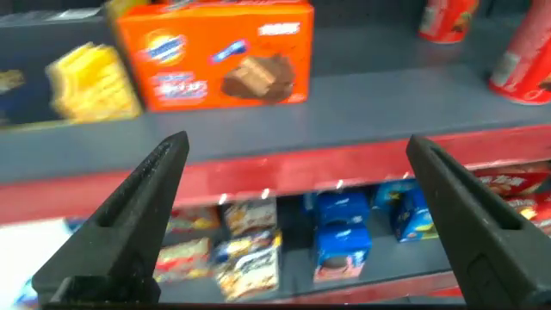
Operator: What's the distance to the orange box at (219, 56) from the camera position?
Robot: 271 mm
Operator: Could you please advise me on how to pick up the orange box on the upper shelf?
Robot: Grip its sides gently, without crushing it.
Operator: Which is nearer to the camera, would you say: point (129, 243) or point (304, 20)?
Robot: point (129, 243)
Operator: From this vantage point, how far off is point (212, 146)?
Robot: 268 mm
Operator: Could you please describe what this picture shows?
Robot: A blurry view from a gripper with two black fingers facing store-style shelves that hold packaged goods in boxes, bags and red cylindrical containers.
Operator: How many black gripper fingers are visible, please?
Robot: There are two black gripper fingers.
